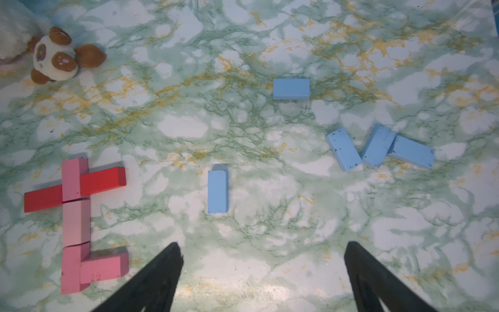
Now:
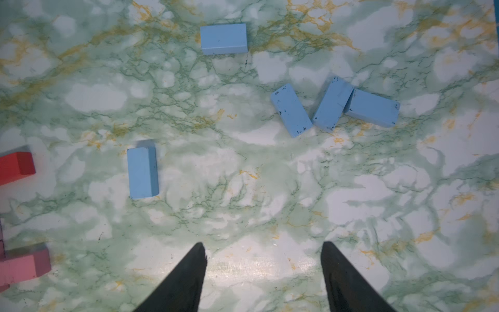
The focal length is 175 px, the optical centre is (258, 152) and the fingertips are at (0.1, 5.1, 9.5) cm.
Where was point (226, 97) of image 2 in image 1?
[289, 133]
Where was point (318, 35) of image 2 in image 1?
[364, 90]
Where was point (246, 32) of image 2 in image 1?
[309, 85]
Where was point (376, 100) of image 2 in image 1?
[415, 145]
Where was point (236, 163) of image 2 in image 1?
[295, 189]
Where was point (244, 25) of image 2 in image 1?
[308, 80]
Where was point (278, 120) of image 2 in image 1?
[331, 155]
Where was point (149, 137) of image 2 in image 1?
[223, 161]
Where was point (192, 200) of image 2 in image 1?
[256, 218]
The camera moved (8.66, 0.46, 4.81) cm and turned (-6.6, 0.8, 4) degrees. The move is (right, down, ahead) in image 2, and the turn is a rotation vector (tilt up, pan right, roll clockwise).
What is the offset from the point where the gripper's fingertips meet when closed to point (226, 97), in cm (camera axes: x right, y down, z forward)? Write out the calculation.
Match in image 1: (289, 133)
Lens distortion: small
With the camera's turn undone = (289, 133) rotated by (6.6, -0.8, -4) degrees = (285, 110)
Disparity in x = 285 - 226 = 59 px
Pixels from centre = 285 - 258 = 27 px
Depth = (focal length * move right - pixels from centre * move ahead) / disparity = (175 * 8.66 - 27 * 4.81) / 59 = (1515.5 - 129.87) / 59 = 1385.63 / 59 = 23.5 cm
Right of the camera ~ -4.4 cm
Down from the camera ~ -7.0 cm
Offset = (right, down, depth) - fingertips = (-4.4, -7.0, 23.5) - (0.1, 5.1, 9.5) = (-4.5, -12.1, 14.0) cm
Is that point where the fingertips would close? no
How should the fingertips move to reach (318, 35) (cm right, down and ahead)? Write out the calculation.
Match in image 1: (364, 90)
Lens distortion: small
With the camera's turn undone = (364, 90) rotated by (6.6, -0.8, -4) degrees = (361, 59)
Disparity in x = 361 - 318 = 43 px
Pixels from centre = 361 - 258 = 103 px
Depth = (focal length * move right - pixels from centre * move ahead) / disparity = (175 * 8.66 - 103 * 4.81) / 43 = (1515.5 - 495.43) / 43 = 1020.07 / 43 = 23.7 cm
Right of the camera ~ 8.0 cm
Down from the camera ~ -14.8 cm
Offset = (right, down, depth) - fingertips = (8.0, -14.8, 23.7) - (0.1, 5.1, 9.5) = (7.9, -19.9, 14.2) cm
Is that point where the fingertips would close? no
